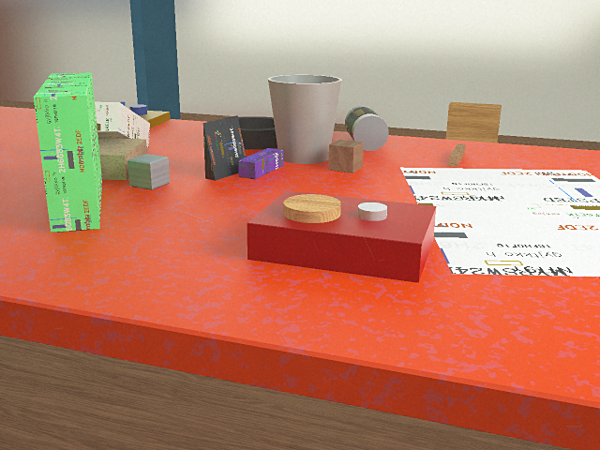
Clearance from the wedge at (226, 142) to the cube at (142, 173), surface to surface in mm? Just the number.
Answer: 40
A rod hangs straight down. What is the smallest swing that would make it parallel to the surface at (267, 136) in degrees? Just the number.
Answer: 0
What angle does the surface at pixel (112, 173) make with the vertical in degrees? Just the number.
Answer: 0
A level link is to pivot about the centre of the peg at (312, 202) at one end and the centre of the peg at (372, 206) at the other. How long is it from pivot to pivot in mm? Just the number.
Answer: 45
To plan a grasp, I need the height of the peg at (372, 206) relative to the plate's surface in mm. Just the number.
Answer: 7
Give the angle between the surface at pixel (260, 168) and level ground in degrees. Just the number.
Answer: 90
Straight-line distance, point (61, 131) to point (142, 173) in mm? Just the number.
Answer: 143
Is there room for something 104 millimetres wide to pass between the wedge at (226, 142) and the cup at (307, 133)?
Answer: No.
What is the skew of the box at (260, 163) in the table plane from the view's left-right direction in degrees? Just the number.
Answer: 64
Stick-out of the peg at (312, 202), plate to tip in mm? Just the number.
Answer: 9
